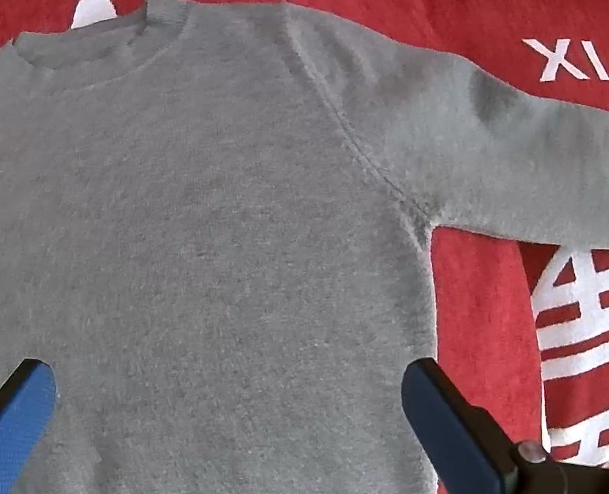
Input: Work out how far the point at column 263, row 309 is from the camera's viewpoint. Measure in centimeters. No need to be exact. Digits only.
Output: 23
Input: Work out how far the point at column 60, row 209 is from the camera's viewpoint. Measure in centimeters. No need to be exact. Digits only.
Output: 23
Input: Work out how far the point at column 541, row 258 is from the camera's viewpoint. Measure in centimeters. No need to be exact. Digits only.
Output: 29
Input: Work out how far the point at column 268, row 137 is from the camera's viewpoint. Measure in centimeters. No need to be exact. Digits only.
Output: 26
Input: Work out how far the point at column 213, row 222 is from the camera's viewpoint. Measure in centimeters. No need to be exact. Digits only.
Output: 24
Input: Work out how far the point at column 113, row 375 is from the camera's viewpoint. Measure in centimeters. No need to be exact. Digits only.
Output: 21
